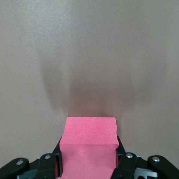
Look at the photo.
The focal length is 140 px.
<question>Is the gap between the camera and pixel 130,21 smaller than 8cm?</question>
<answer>no</answer>
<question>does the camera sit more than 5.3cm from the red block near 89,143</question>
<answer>yes</answer>
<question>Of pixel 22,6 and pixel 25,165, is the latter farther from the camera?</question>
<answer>no</answer>
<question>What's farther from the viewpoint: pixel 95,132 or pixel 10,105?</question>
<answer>pixel 10,105</answer>
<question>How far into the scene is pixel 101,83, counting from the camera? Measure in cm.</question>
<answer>16.8</answer>
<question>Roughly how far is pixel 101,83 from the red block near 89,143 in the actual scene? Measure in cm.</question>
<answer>7.2</answer>
